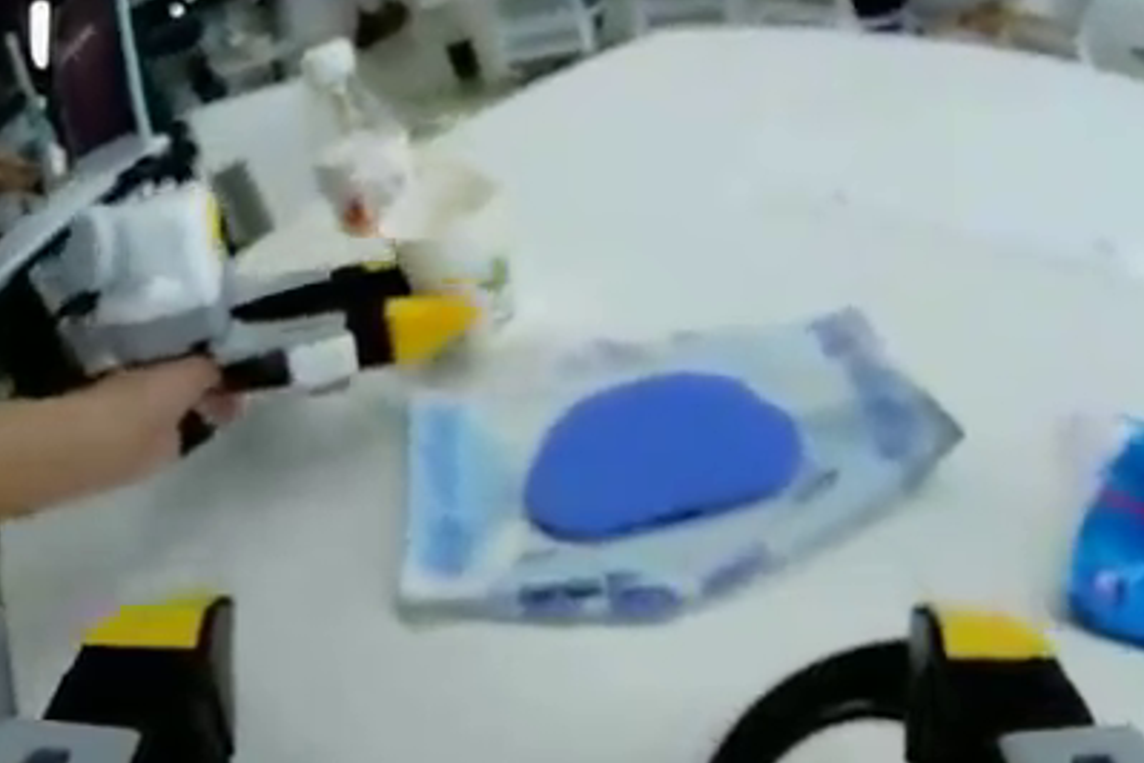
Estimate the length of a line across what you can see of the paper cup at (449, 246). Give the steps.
Physical size ≈ 5.6 cm
Opposite edges: (396, 252), (507, 241)
Size in pixels = √((507 − 396)² + (252 − 241)²) = 112 px
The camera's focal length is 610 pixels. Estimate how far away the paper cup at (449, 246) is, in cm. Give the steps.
Depth = focal length × physical size ÷ size in pixels = 610 × 5.6 ÷ 112 = 30.5 cm
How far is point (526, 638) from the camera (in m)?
0.195
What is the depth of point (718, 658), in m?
0.172
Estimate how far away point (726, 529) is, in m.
0.204
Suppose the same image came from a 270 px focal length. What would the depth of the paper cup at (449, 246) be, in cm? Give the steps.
Depth = focal length × physical size ÷ size in pixels = 270 × 5.6 ÷ 112 = 13.5 cm
